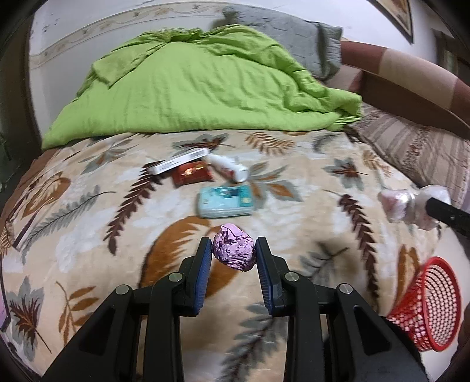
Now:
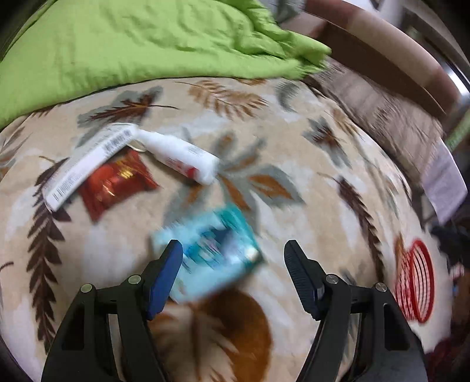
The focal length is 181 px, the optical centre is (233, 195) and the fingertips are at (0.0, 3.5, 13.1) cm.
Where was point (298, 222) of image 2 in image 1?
[293, 208]
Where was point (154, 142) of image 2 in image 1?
[216, 159]
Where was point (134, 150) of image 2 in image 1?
[206, 162]
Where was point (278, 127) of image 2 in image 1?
[299, 160]
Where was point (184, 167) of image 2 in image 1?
[228, 171]
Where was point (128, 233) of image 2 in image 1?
[191, 195]
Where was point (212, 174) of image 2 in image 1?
[244, 177]
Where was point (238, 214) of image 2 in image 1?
[253, 198]
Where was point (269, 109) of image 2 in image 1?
[296, 149]
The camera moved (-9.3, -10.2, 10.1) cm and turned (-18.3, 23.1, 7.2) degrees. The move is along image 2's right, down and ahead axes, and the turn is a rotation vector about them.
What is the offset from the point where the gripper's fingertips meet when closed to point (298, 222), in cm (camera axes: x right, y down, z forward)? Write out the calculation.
In image 1: (293, 208)
Lens distortion: small
With the camera's turn undone = (293, 208) rotated by (18.3, -23.1, -7.2) degrees = (216, 146)
Parallax in x = 216 - 298 = -82 px
Pixels from centre = 216 - 233 = -17 px
Depth = (focal length × move right - pixels from centre × move ahead) / parallax = (181 × (-9.3) - (-17) × 10.1) / (-82) = (-1683.3 - (-171.7)) / (-82) = -1511.6 / (-82) = 18.4 cm
Right of the camera ≈ 6.9 cm
Down from the camera ≈ 2.8 cm
From the fingertips = (right, down, depth) - fingertips = (6.9, 2.8, 18.4) - (0.0, 3.5, 13.1) = (6.9, -0.7, 5.3) cm
Between the fingers? no
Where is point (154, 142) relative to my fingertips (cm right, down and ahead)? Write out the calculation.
In image 1: (216, 159)
Lens distortion: too large to triangulate
Depth by eye ≈ 16.3 cm
Right of the camera ≈ -7.9 cm
Down from the camera ≈ -5.3 cm
From the fingertips = (right, down, depth) - fingertips = (-7.9, -5.3, 16.3) - (0.0, 3.5, 13.1) = (-7.9, -8.8, 3.2) cm
Between the fingers? no
